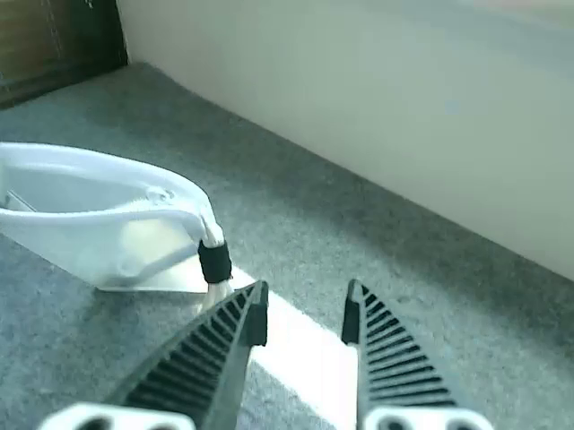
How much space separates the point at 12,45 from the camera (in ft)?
1.81

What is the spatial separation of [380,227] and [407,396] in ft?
1.29

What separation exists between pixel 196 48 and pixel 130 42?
0.559 feet

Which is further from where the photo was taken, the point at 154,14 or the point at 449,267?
the point at 154,14

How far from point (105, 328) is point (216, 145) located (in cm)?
27.9

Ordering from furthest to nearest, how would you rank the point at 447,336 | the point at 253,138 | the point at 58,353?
the point at 253,138, the point at 447,336, the point at 58,353

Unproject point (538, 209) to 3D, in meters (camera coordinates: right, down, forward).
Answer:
(0.243, -0.006, 0.408)

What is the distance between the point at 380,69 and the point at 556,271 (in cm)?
28.9

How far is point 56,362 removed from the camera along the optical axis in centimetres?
33.1

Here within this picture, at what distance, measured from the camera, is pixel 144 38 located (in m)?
0.66

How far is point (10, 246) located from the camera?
15.89 inches

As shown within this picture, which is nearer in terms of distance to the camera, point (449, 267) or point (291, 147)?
point (449, 267)

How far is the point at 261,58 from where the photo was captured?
1.718ft

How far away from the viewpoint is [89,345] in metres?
0.34

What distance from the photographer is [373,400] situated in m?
0.08

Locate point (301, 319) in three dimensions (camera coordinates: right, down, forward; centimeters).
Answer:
(0.4, 9.7, 37.7)

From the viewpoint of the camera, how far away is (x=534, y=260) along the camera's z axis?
0.45m
